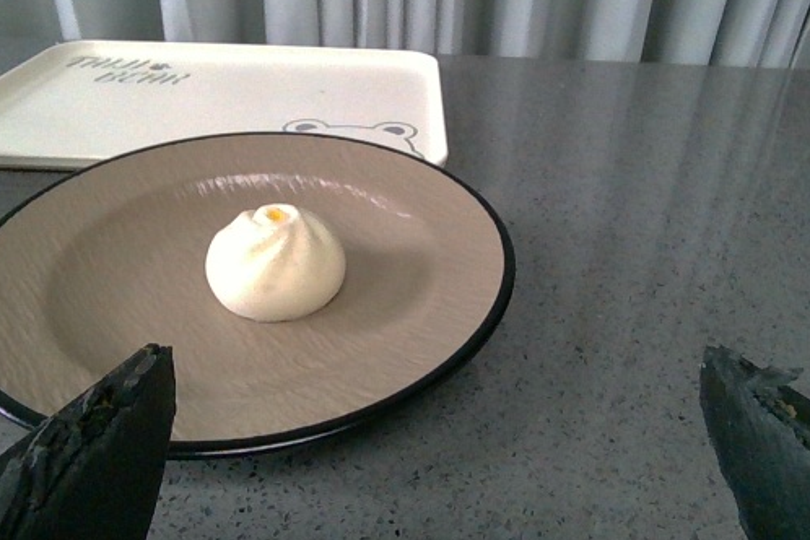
(1) Is the tan plate at (90, 272) to the gripper's left or to its right?
Solution: Left.
(2) Along the approach direction, how far is the tan plate at (90, 272) past the fingertips?
Solution: 15.7 cm.
